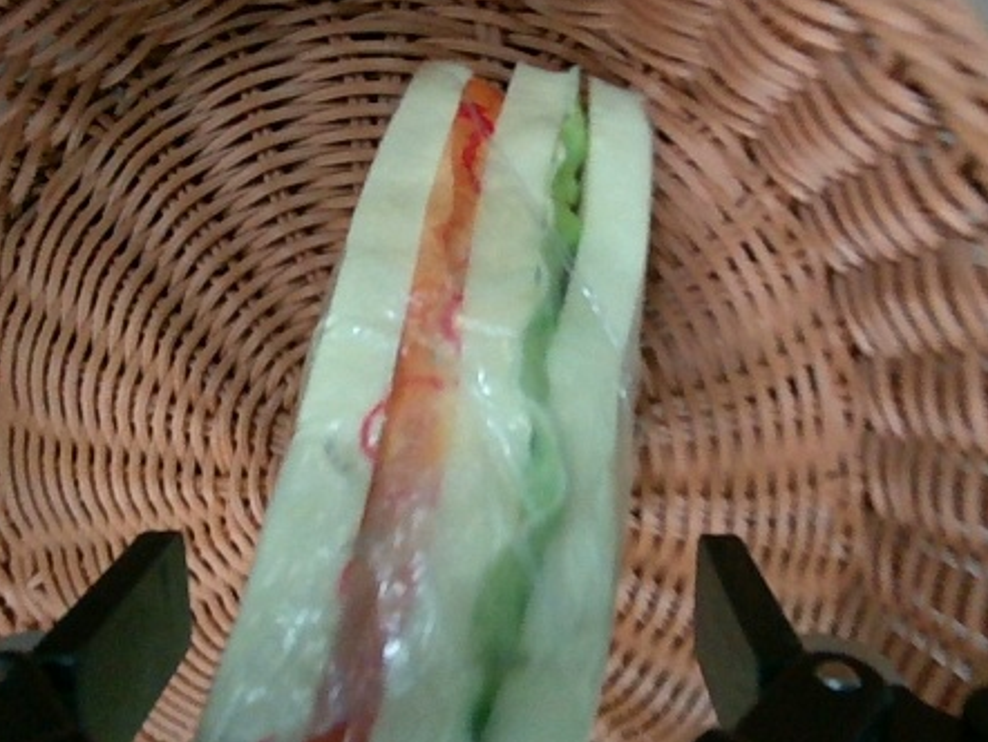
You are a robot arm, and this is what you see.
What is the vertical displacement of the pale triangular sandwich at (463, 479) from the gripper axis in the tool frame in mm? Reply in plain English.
Should be 30 millimeters up.

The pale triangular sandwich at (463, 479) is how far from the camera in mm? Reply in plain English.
The camera is 120 millimeters from the pale triangular sandwich at (463, 479).

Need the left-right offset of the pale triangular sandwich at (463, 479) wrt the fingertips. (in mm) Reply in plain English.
Around 5 millimeters right.

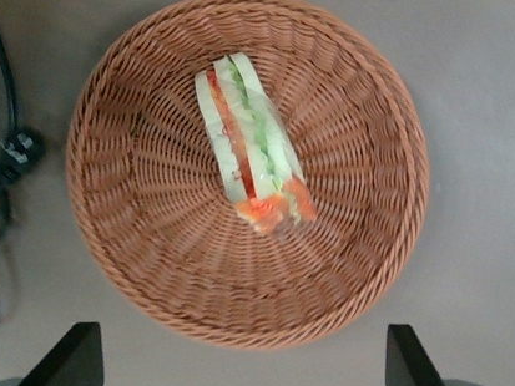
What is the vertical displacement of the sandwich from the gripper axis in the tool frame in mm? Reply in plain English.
Should be 45 millimeters up.

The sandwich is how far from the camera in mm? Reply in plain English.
The camera is 330 millimeters from the sandwich.

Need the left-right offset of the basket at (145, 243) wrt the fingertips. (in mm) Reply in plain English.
Around 114 millimeters left.

